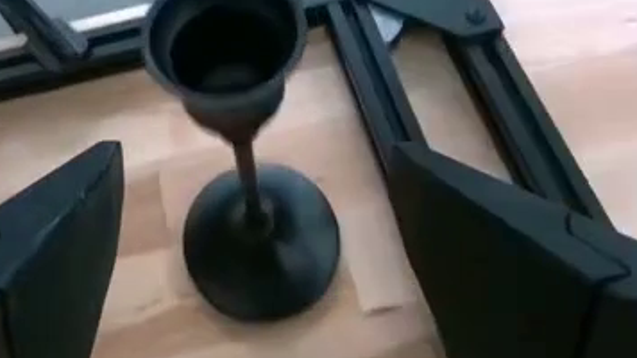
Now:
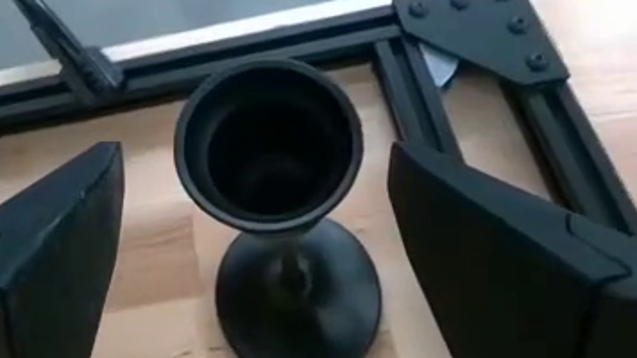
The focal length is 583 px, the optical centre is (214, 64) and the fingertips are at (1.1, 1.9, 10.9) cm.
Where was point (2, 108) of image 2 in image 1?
out of view
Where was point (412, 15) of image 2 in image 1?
out of view
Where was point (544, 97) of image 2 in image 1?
[482, 48]
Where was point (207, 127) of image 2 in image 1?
[168, 33]
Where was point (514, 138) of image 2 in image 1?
[457, 88]
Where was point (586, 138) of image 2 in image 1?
[521, 85]
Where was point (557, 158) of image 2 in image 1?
[496, 105]
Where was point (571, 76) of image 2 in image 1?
[506, 27]
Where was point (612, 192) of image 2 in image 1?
[548, 137]
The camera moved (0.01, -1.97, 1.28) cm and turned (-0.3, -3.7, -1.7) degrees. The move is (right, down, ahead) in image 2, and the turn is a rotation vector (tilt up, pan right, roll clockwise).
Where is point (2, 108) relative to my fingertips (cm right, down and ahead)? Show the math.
In image 1: out of view, so can't triangulate
Depth ≈ 30.0 cm
Right of the camera = (x − centre x) × depth / focal length = (2 − 214) × 30.0 / 583 = -10.9 cm
Down from the camera = (y − centre y) × depth / focal length = (108 − 64) × 30.0 / 583 = 2.3 cm
Offset = (right, down, depth) − fingertips = (-10.9, 2.3, 30.0) − (1.1, 1.9, 10.9) = (-12.0, 0.4, 19.1) cm
Would closing now pinch that exact spot? no
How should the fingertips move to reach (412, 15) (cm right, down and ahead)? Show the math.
In image 1: out of view, so can't triangulate
Depth ≈ 28.1 cm
Right of the camera = (x − centre x) × depth / focal length = (412 − 214) × 28.1 / 583 = 9.5 cm
Down from the camera = (y − centre y) × depth / focal length = (15 − 64) × 28.1 / 583 = -2.4 cm
Offset = (right, down, depth) − fingertips = (9.5, -2.4, 28.1) − (1.1, 1.9, 10.9) = (8.4, -4.3, 17.2) cm
Would closing now pinch that exact spot? no
